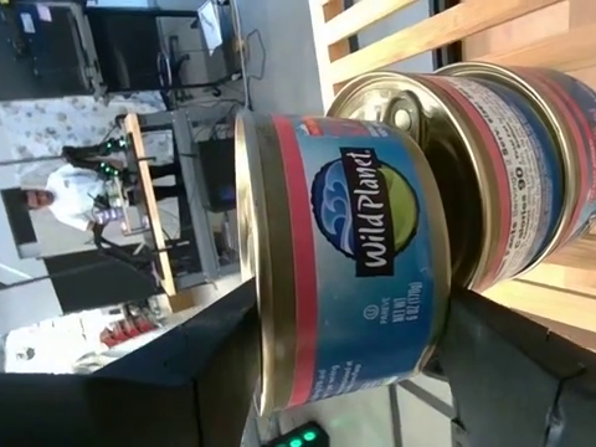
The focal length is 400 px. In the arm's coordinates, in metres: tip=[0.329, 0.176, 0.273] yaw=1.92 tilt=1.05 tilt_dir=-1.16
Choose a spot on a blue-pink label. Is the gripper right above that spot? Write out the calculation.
Blue-pink label: pixel (365, 298)
Spot straight below the gripper: (579, 220)
Offset right in the image ≈ 0.019 m, ignoring height (the point only appears left of the landing spot because of the viewpoint)
Offset up in the image ≈ 0.013 m, ignoring height (the point only appears below the landing spot because of the viewpoint)
Image right, in the arm's axes = (cos(yaw), sin(yaw)) = (cos(1.92), sin(1.92)) = (-0.342, 0.940)
Image up, in the arm's axes = (-sin(yaw), cos(yaw)) = (-0.940, -0.342)
Move = offset right × image right + offset up × image up = 0.019 × (-0.342, 0.940) + 0.013 × (-0.940, -0.342) = (-0.019, 0.013) m
Goal = tip + move = (0.329, 0.176) + (-0.019, 0.013) = (0.310, 0.189) m
Length of the move = √((-0.019)² + 0.013²) = 0.023 m
Lined up (within 0.02 m)? 0.023 ≥ 0.02, so no
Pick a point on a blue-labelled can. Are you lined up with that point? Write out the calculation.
Blue-labelled can: pixel (343, 237)
Spot straight below the gripper: (579, 220)
Offset right in the image ≈ 0.013 m, ignoring height (the point only appears left of the landing spot because of the viewpoint)
Offset up in the image ≈ 0.026 m, ignoring height (the point only appears below the landing spot because of the viewpoint)
Image right, in the arm's axes = (cos(yaw), sin(yaw)) = (cos(1.92), sin(1.92)) = (-0.342, 0.940)
Image up, in the arm's axes = (-sin(yaw), cos(yaw)) = (-0.940, -0.342)
Move = offset right × image right + offset up × image up = 0.013 × (-0.342, 0.940) + 0.026 × (-0.940, -0.342) = (-0.029, 0.003) m
Goal = tip + move = (0.329, 0.176) + (-0.029, 0.003) = (0.300, 0.179) m
Length of the move = √((-0.029)² + 0.003²) = 0.029 m
Lined up (within 0.02 m)? 0.029 ≥ 0.02, so no
